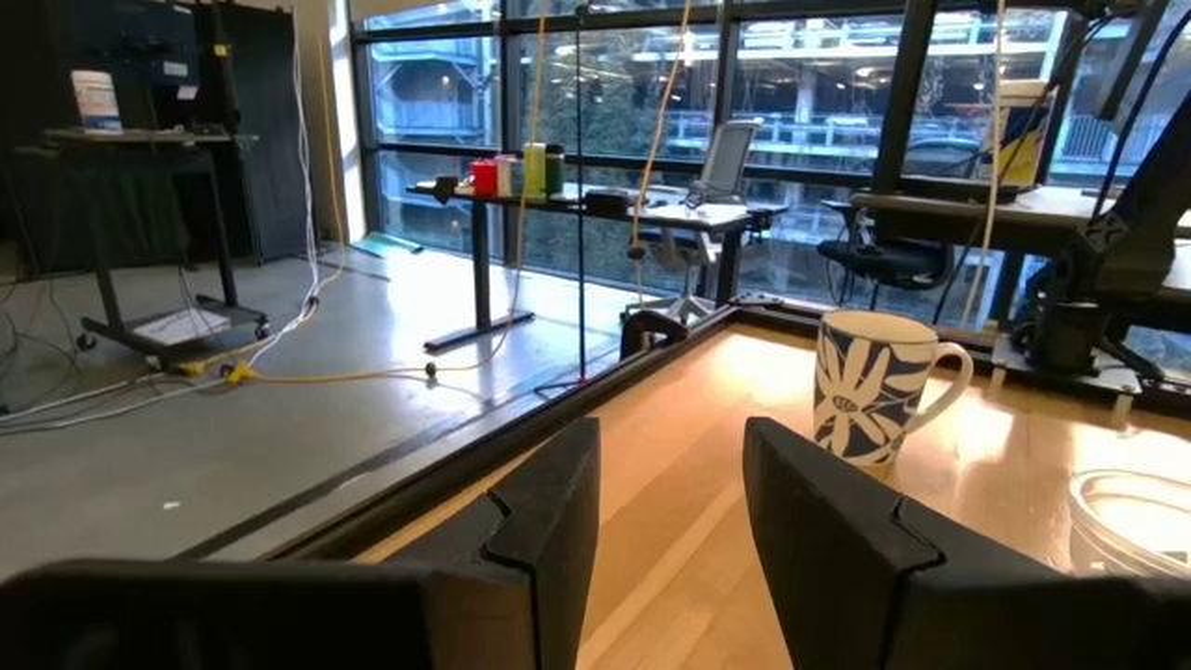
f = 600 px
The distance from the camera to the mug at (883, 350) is forty-four centimetres.
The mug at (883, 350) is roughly eleven centimetres across.
